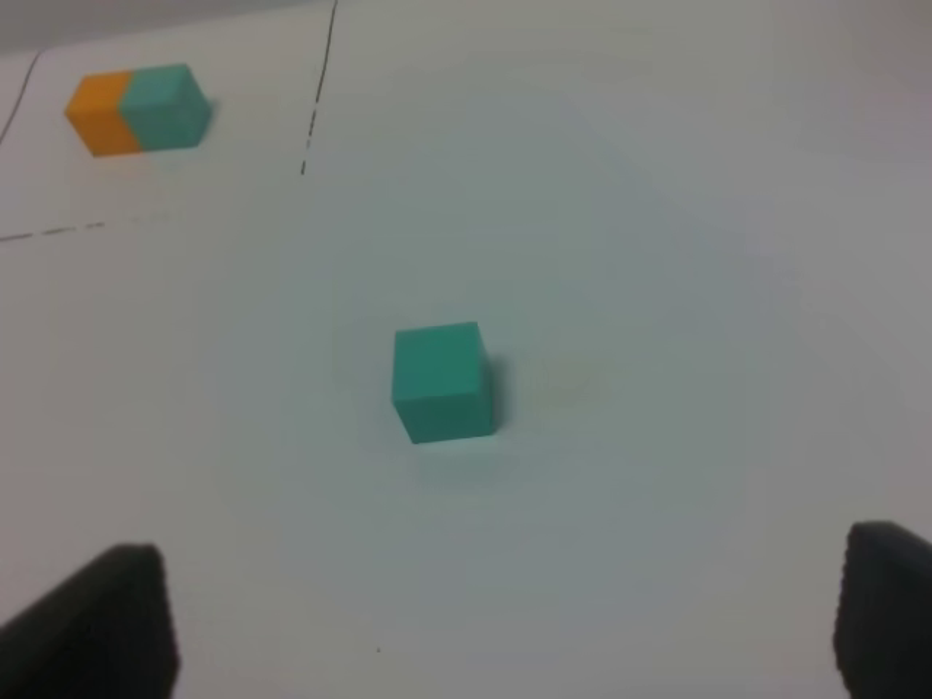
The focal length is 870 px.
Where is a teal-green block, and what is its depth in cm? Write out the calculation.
Location: (441, 380)
Opposite edges: (435, 326), (449, 439)
Span in the image = √((449 − 435)² + (439 − 326)²) = 114 px
True span ≈ 5.6 cm
Depth = focal length × true span / span in the image = 870 × 5.6 / 114 = 42.7 cm
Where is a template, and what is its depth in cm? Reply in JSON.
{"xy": [137, 109], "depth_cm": 60.6}
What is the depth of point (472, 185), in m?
0.557
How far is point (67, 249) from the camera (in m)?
0.582
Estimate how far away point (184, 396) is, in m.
0.485
